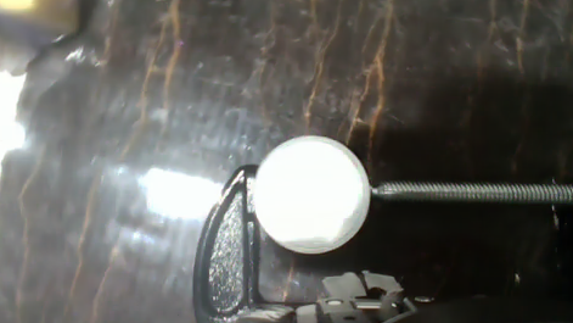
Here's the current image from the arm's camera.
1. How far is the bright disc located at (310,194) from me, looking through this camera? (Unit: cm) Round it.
roughly 31cm
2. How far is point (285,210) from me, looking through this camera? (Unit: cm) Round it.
roughly 31cm
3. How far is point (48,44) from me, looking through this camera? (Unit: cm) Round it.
roughly 38cm
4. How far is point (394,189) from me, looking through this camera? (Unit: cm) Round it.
roughly 37cm
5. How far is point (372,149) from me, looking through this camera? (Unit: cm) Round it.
roughly 39cm
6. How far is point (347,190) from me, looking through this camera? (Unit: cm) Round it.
roughly 31cm
